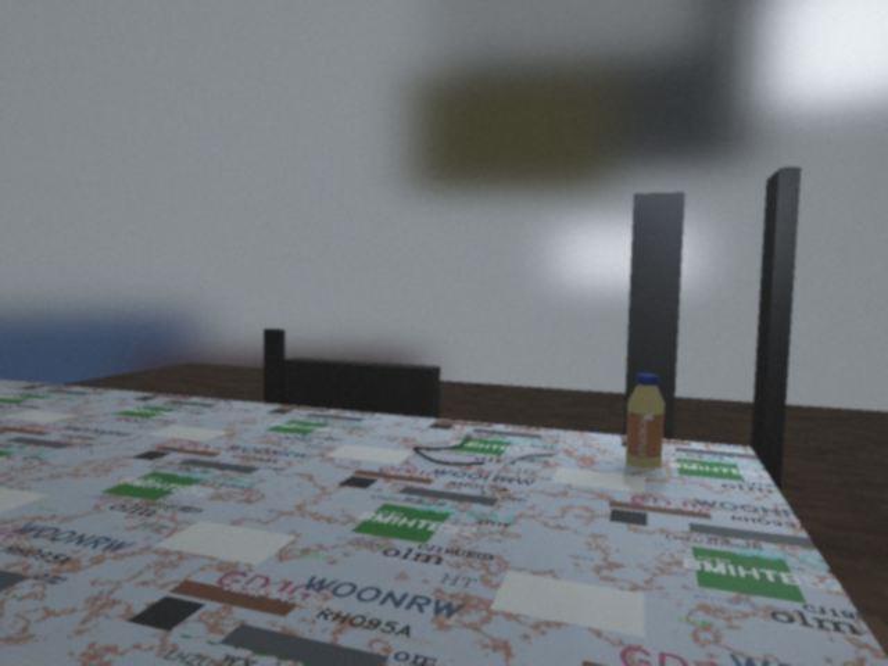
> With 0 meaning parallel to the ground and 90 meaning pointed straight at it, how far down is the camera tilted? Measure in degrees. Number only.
5
